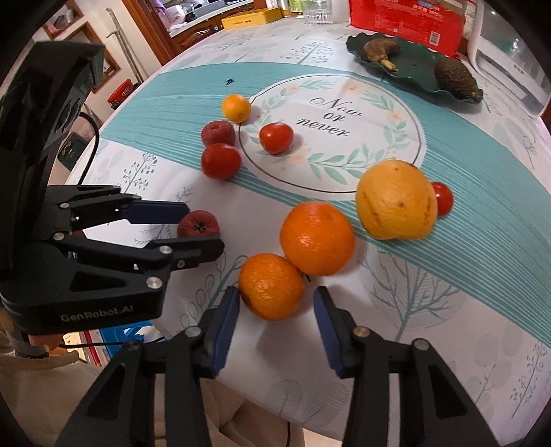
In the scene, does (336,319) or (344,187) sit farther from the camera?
(344,187)

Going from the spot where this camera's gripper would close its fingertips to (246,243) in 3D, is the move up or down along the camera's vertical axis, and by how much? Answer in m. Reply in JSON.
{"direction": "up", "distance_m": 0.032}

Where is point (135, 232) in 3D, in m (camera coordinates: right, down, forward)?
(-0.145, -0.004, 0.182)

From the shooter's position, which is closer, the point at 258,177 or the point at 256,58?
the point at 258,177

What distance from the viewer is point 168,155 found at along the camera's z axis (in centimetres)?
20.9

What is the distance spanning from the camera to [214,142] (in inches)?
6.66

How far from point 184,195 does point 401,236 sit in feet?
0.592

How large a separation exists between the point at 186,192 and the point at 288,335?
0.500 ft

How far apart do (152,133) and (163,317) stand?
0.249 m

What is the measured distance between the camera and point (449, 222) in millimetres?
128

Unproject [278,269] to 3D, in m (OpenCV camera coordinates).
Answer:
(0.001, 0.018, 0.111)

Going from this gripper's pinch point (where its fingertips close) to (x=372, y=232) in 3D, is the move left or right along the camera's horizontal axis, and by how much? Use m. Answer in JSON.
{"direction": "right", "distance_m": 0.056}

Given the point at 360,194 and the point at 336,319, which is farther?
the point at 360,194

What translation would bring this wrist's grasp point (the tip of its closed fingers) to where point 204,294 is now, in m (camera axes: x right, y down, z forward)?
(-0.055, 0.007, 0.018)

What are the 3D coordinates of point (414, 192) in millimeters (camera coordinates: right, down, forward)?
(73, -24, 93)

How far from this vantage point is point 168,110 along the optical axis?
0.831 ft

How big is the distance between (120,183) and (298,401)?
30.6 cm

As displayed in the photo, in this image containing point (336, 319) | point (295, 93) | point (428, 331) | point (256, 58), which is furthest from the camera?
point (256, 58)

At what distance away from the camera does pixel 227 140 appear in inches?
6.82

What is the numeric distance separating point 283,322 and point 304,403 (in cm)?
6.2

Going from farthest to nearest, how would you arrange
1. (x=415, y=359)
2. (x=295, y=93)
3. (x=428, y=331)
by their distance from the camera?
(x=295, y=93) → (x=428, y=331) → (x=415, y=359)

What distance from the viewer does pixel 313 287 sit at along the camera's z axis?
13.5cm

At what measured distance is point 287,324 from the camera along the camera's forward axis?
130mm

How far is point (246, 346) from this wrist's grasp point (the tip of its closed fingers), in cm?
4.5

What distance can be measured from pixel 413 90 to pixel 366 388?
1.033ft

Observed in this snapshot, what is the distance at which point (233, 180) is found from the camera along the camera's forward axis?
0.176 metres

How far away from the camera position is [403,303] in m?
0.119
